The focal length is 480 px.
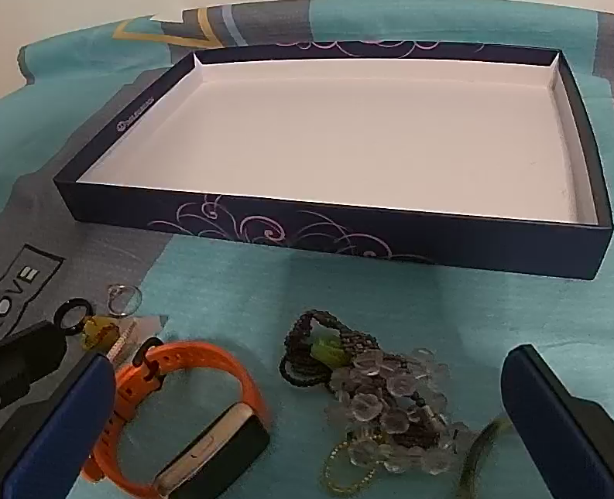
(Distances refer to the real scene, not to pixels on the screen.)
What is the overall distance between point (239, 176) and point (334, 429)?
0.166 m

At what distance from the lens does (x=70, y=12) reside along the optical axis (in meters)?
0.498

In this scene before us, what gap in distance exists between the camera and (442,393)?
0.162 metres

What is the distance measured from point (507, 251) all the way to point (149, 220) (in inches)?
7.16

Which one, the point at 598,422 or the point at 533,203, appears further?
the point at 533,203

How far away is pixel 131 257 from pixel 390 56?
0.756 feet

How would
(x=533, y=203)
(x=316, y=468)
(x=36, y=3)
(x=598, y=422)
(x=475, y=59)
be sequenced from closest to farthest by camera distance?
(x=598, y=422)
(x=316, y=468)
(x=533, y=203)
(x=475, y=59)
(x=36, y=3)

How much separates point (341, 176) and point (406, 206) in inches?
1.74

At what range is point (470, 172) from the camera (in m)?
0.247

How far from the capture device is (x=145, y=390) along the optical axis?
17.9 centimetres

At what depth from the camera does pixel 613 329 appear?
6.44 inches

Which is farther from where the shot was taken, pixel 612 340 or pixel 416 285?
pixel 416 285

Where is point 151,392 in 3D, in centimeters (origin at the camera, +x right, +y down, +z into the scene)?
(-6.4, 6.0, 18.3)

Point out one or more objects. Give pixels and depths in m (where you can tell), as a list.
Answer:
- navy box [341, 229]: 0.208 m
- bead bracelets [372, 392]
- orange watch [186, 431]

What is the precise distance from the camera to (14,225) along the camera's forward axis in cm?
28.6

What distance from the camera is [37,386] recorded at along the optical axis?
190 millimetres

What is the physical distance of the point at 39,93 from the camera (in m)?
0.487

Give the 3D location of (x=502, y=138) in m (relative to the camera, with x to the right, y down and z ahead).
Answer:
(0.118, -0.065, 0.263)
